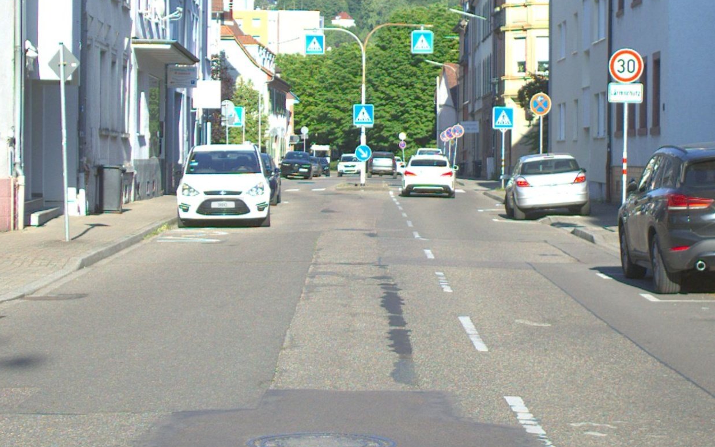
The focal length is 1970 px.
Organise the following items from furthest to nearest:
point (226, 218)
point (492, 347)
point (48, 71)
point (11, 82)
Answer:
1. point (226, 218)
2. point (48, 71)
3. point (11, 82)
4. point (492, 347)

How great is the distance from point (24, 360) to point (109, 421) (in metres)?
3.27

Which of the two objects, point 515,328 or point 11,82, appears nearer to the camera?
point 515,328

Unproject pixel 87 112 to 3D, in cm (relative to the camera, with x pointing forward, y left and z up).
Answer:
(4027, 554, 226)

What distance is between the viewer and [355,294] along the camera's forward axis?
68.2 feet

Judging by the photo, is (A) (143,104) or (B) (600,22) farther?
(B) (600,22)

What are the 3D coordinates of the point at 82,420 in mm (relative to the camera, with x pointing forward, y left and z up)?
(11144, 1552, -1103)

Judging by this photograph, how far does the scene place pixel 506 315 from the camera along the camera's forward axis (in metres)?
18.8

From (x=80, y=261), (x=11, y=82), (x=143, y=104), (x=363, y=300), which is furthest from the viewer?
(x=143, y=104)

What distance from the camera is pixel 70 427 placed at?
35.6ft

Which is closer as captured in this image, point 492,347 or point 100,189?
point 492,347

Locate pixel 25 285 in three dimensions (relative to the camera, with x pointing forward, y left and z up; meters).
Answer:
(21.89, 3.69, -0.68)

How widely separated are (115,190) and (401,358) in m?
29.0

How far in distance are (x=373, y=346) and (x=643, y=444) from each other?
5.22 m

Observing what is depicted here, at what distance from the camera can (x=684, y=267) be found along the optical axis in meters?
21.0

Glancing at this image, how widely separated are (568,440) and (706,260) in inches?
413

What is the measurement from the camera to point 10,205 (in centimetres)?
3187

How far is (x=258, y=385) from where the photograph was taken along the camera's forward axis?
42.5 ft

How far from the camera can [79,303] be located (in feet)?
64.3

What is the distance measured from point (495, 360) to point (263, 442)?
193 inches

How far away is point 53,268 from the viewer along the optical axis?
2504cm

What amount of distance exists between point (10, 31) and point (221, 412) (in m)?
21.5

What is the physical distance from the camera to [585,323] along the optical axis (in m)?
18.0
